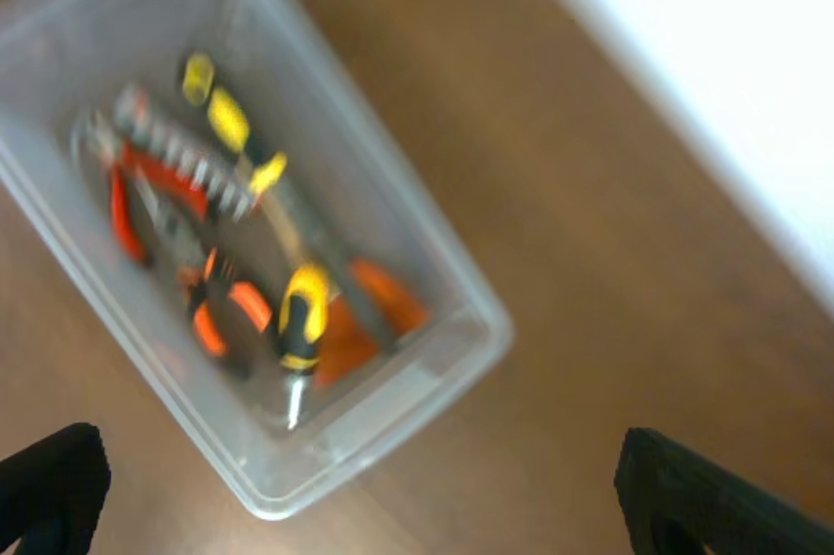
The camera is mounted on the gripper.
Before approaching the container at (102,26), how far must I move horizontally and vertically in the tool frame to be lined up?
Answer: You'd move 7.6 inches left and 2.6 inches up.
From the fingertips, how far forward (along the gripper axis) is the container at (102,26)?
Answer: 13.8 inches from the fingertips.
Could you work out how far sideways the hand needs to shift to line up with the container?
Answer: Looks like 7.6 inches left.
